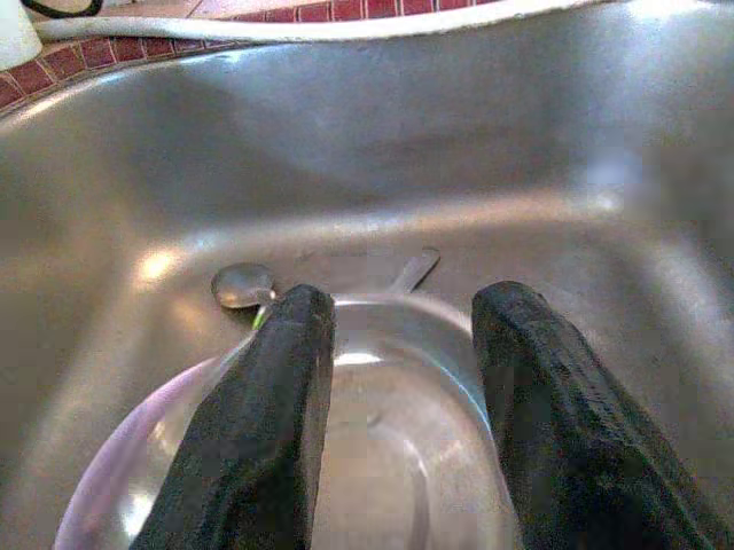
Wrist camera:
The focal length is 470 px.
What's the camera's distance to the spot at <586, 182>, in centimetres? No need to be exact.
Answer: 30
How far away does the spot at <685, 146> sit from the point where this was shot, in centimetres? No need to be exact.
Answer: 25
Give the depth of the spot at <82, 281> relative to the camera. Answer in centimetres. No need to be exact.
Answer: 29
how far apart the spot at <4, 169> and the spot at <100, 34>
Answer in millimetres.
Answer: 100
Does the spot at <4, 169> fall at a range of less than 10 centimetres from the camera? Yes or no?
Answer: no
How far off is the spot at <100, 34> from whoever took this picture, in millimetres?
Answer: 279
